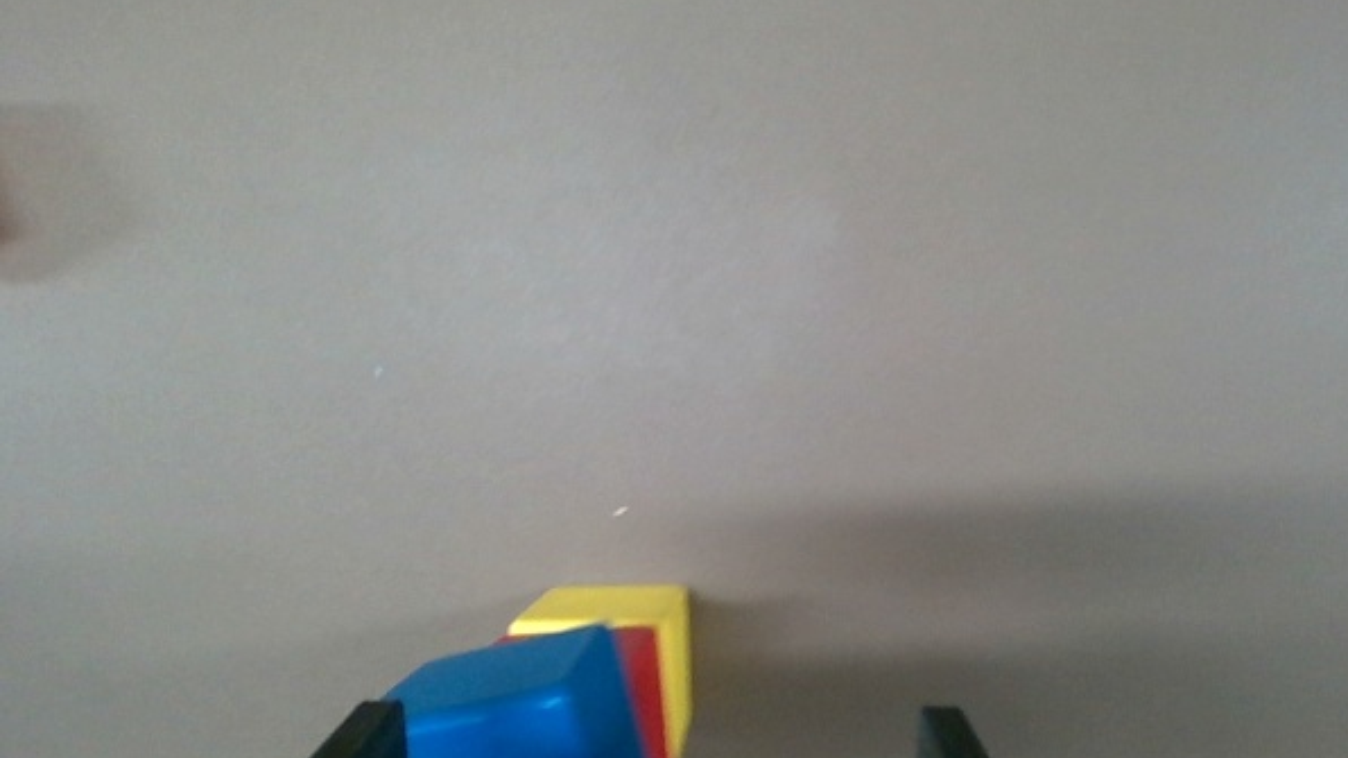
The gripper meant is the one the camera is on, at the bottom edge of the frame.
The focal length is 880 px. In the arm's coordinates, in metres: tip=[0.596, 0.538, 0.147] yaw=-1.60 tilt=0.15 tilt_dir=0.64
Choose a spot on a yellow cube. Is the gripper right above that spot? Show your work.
Yellow cube: at (575, 605)
Spot straight below the gripper: (734, 579)
Gap right in the picture ≈ -0.051 m
Gap up in the picture ≈ -0.003 m
Picture right, in the arm's axes = (cos(yaw), sin(yaw)) = (cos(-1.60), sin(-1.60)) = (-0.029, -1.000)
Picture up, in the arm's axes = (-sin(yaw), cos(yaw)) = (1.000, -0.029)
Move = gap right × picture right + gap up × picture up = -0.051 × (-0.029, -1.000) + (-0.003) × (1.000, -0.029) = (-0.002, 0.051) m
New position = tip + move = (0.596, 0.538) + (-0.002, 0.051) = (0.594, 0.589) m
Distance to move = √((-0.002)² + 0.051²) = 0.051 m
Lined up (within 0.02 m)? 0.051 ≥ 0.02, so no
